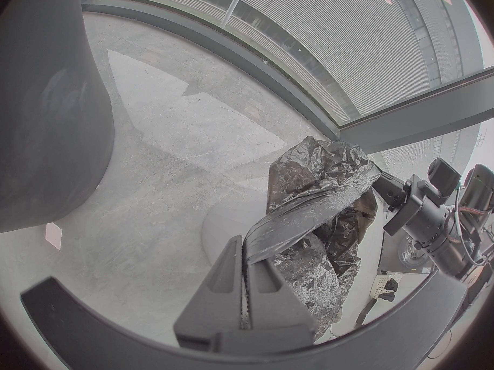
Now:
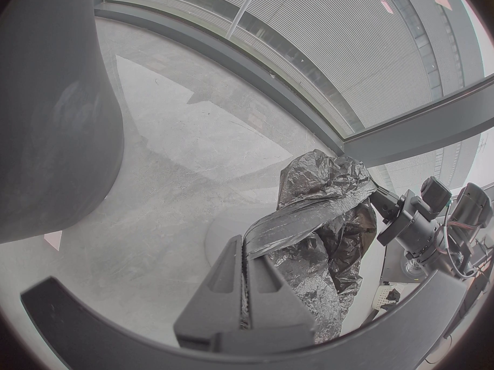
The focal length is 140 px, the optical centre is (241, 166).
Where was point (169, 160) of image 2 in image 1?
[159, 147]
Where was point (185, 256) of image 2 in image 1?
[178, 243]
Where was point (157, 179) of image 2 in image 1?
[148, 166]
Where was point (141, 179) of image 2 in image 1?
[132, 167]
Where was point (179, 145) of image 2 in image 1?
[169, 132]
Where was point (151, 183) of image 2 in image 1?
[142, 171]
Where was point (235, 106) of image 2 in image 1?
[226, 92]
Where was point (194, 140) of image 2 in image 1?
[185, 127]
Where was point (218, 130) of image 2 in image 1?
[208, 117]
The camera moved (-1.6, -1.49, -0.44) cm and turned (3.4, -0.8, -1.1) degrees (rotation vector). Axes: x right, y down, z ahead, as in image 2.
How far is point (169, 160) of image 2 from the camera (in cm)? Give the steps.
In image 1: (159, 147)
Lens distortion: too large to triangulate
Estimated depth ≈ 28.6 cm
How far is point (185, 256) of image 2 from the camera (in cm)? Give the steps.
In image 1: (178, 243)
Lens distortion: too large to triangulate
Estimated depth ≈ 25.9 cm
